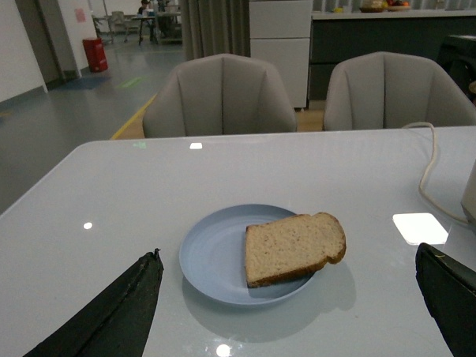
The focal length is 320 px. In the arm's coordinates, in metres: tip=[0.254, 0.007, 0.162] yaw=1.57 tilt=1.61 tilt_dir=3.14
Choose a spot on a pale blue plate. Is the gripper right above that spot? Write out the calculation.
Pale blue plate: pixel (213, 256)
Spot straight below the gripper: below the picture
Gap right in the picture ~ -0.056 m
Gap up in the picture ~ 0.269 m
Picture right, in the arm's axes = (cos(yaw), sin(yaw)) = (cos(1.57), sin(1.57)) = (0.001, 1.000)
Picture up, in the arm's axes = (-sin(yaw), cos(yaw)) = (-1.000, 0.001)
Move = gap right * picture right + gap up * picture up = -0.056 * (0.001, 1.000) + 0.269 * (-1.000, 0.001) = (-0.269, -0.056) m
Goal = tip + move = (0.254, 0.007) + (-0.269, -0.056) = (-0.015, -0.049) m
Distance to move = sqrt((-0.269)**2 + (-0.056)**2) = 0.275 m
Lined up (within 0.02 m)? 0.275 >= 0.02, so no
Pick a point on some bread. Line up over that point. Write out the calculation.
Bread: pixel (290, 246)
Spot straight below the gripper: below the picture
Gap right in the picture ~ 0.050 m
Gap up in the picture ~ 0.252 m
Picture right, in the arm's axes = (cos(yaw), sin(yaw)) = (cos(1.57), sin(1.57)) = (0.001, 1.000)
Picture up, in the arm's axes = (-sin(yaw), cos(yaw)) = (-1.000, 0.001)
Move = gap right * picture right + gap up * picture up = 0.050 * (0.001, 1.000) + 0.252 * (-1.000, 0.001) = (-0.252, 0.050) m
Goal = tip + move = (0.254, 0.007) + (-0.252, 0.050) = (0.002, 0.057) m
Distance to move = sqrt((-0.252)**2 + 0.050**2) = 0.257 m
Already lined up (within 0.02 m)? 0.257 >= 0.02, so no
